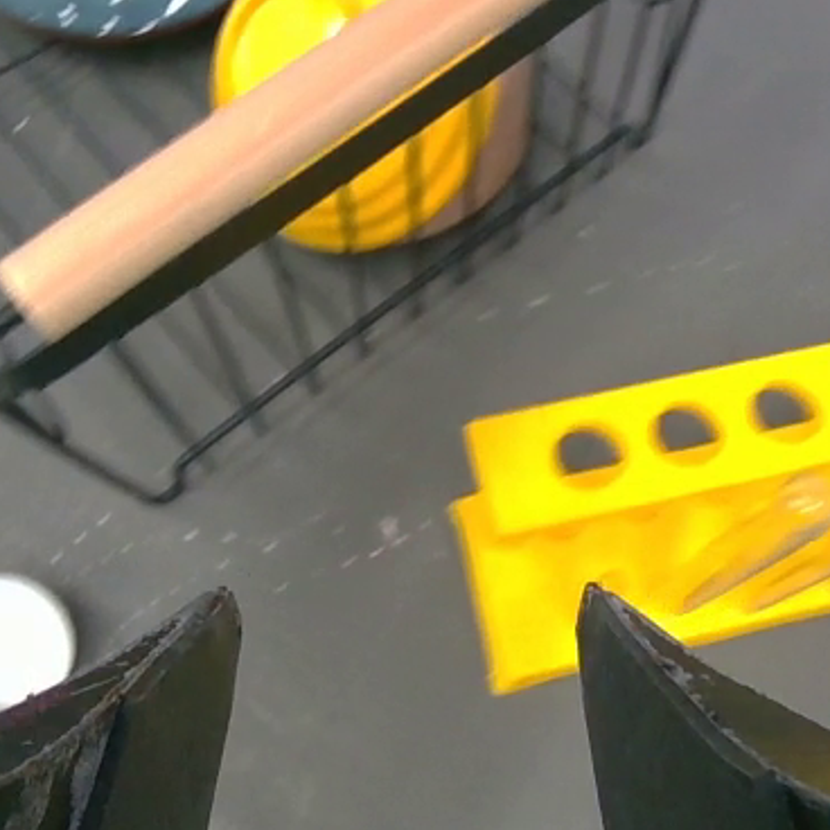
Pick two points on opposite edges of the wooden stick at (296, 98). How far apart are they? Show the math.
Real span ≈ 1.8 cm
Edges: (279, 73), (330, 145)
Span in pixels = √((330 − 279)² + (145 − 73)²) = 88 px
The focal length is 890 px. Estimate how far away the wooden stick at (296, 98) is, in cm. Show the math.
Distance from the camera = focal length × real span / span in pixels = 890 × 1.8 / 88 = 18.2 cm
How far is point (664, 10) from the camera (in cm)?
43.8
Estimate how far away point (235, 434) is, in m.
0.375
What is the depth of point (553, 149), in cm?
40.7
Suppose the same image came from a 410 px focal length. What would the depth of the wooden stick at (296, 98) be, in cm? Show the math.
Distance from the camera = focal length × real span / span in pixels = 410 × 1.8 / 88 = 8.4 cm
